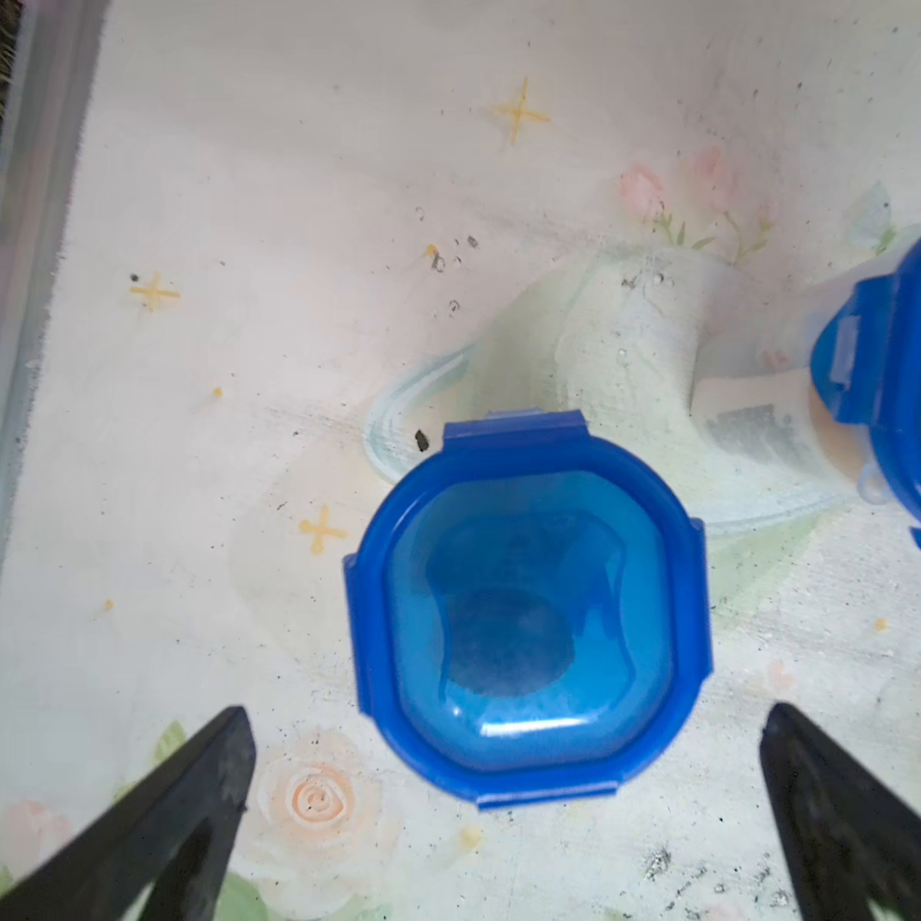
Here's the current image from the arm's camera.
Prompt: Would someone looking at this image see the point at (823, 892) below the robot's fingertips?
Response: yes

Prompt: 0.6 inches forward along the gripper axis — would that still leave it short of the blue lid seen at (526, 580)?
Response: yes

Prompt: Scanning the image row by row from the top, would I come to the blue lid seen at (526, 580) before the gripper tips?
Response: yes

